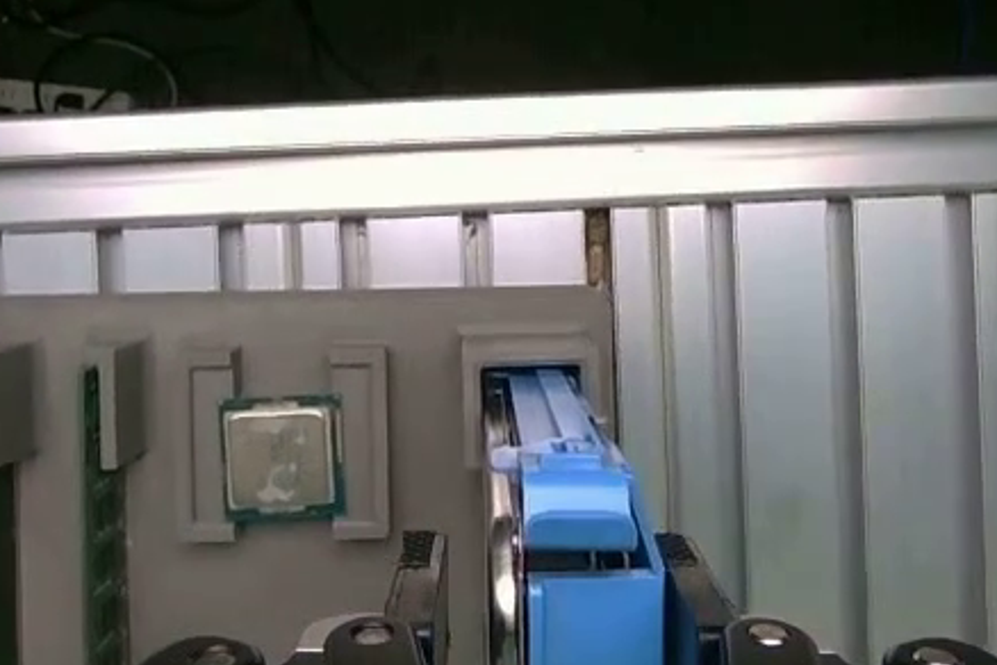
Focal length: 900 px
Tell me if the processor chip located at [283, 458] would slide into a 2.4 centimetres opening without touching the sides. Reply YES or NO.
NO.
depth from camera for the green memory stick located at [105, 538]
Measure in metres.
Roughly 0.268 metres.
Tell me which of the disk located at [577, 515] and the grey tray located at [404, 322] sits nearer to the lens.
The disk.
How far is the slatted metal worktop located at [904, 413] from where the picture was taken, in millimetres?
Roughly 297 millimetres.
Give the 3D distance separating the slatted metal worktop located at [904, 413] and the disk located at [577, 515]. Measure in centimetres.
Roughly 20.6 centimetres.
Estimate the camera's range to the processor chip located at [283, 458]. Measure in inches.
Roughly 10.7 inches.
